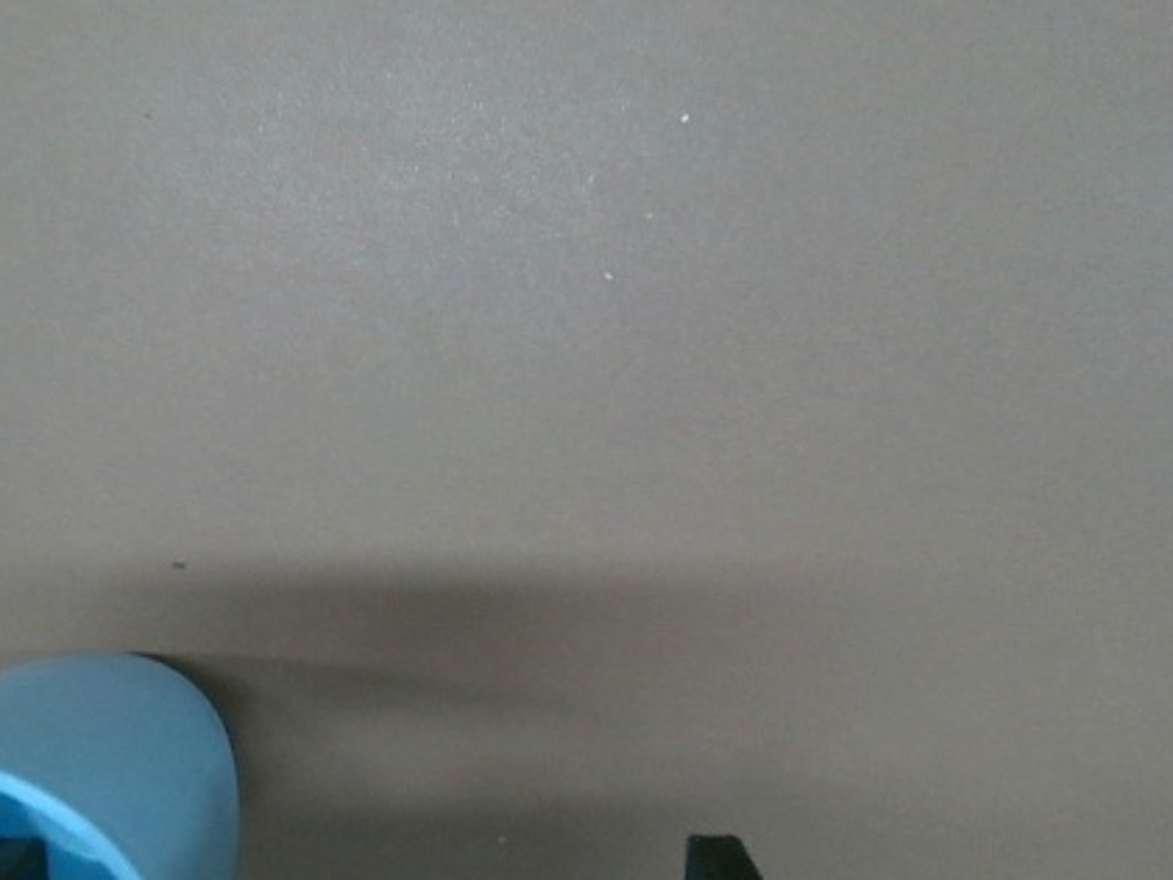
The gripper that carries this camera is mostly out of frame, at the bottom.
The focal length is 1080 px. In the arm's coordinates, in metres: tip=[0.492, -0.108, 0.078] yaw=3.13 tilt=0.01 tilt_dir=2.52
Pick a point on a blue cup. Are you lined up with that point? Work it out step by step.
Blue cup: pixel (98, 753)
Going straight down, the gripper lands at: (389, 694)
Gap right in the picture ≈ -0.044 m
Gap up in the picture ≈ 0.012 m, after correcting for the viewing angle (in raw pixels, the point is below the landing spot)
Picture right, in the arm's axes = (cos(yaw), sin(yaw)) = (cos(3.13), sin(3.13)) = (-1.000, 0.012)
Picture up, in the arm's axes = (-sin(yaw), cos(yaw)) = (-0.012, -1.000)
Move = gap right · picture right + gap up · picture up = -0.044 · (-1.000, 0.012) + 0.012 · (-0.012, -1.000) = (0.044, -0.013) m
Goal = tip + move = (0.492, -0.108) + (0.044, -0.013) = (0.536, -0.121) m
Length of the move = √(0.044² + (-0.013)²) = 0.046 m
Lined up (within 0.02 m)? 0.046 ≥ 0.02, so no
